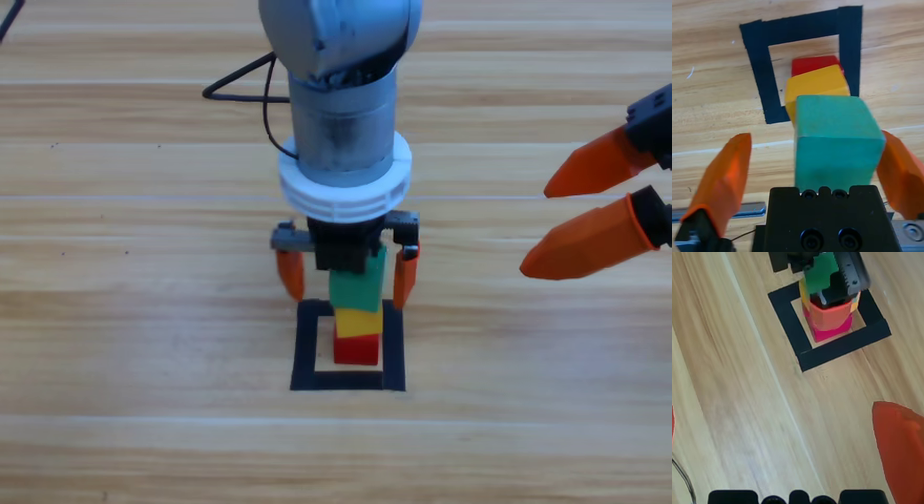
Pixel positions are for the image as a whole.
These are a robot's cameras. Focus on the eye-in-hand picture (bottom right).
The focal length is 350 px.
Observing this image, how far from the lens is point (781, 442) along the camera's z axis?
1.198 feet

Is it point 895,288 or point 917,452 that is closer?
point 917,452

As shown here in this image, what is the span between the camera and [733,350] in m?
0.391

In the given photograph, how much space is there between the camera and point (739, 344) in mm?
392

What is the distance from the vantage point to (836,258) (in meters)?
0.225

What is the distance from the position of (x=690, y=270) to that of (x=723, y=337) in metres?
0.099

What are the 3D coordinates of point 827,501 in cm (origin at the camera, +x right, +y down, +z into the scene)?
(0.7, 3.0, 8.3)

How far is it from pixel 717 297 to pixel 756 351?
3.29 inches

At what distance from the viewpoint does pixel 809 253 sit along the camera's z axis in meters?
0.219

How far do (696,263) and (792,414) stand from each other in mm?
219

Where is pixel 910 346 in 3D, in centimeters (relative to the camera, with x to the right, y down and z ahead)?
(11.5, -3.2, 37.7)

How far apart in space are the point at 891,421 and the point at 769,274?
0.314 meters

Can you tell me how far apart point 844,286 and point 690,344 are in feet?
0.736

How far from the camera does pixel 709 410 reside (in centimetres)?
37.8

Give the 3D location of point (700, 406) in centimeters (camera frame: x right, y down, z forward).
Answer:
(-11.0, 3.1, 38.0)

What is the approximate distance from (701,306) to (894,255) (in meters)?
0.224

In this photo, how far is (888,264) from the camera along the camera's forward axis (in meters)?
0.399

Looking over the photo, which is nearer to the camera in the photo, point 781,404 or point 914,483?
point 914,483

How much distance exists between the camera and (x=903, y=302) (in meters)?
0.389

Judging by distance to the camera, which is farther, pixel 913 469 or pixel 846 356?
pixel 846 356

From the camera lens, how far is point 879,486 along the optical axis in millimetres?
349
